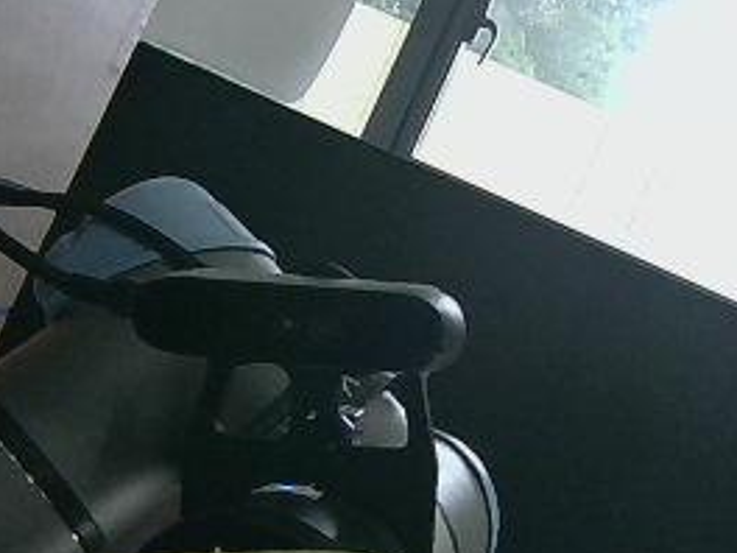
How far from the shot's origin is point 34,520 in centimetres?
43.4

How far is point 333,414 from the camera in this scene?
37.2 cm

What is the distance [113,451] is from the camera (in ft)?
1.467

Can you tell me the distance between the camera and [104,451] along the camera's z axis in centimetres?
44.6

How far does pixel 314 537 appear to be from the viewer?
1.102 ft
